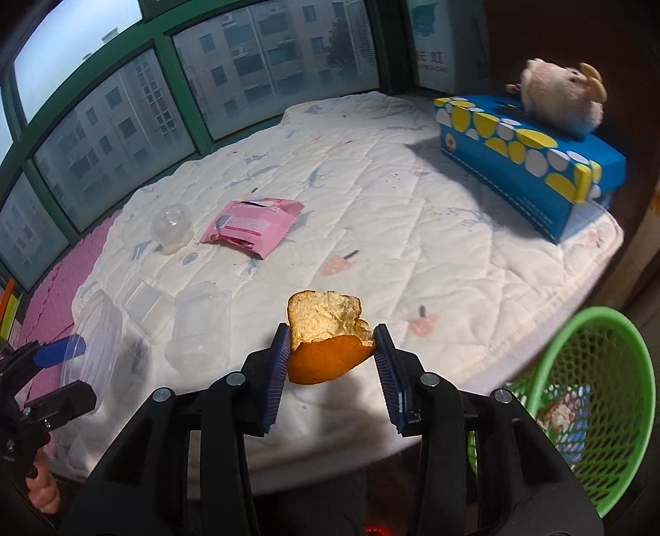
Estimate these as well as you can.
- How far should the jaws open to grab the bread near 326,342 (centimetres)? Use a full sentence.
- To fit around the bread near 326,342, the fingers should spread 3.7 centimetres.
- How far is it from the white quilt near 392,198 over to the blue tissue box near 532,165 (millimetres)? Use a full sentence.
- The Euclidean distance from the white quilt near 392,198 to the blue tissue box near 532,165 measures 157 millimetres.
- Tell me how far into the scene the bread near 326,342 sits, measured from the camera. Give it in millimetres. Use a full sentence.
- The distance from the camera to the bread near 326,342 is 105 millimetres.
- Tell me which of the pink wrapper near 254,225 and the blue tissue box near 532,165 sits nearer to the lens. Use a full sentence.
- Comparing the pink wrapper near 254,225 with the blue tissue box near 532,165, the nearer to the camera is the blue tissue box.
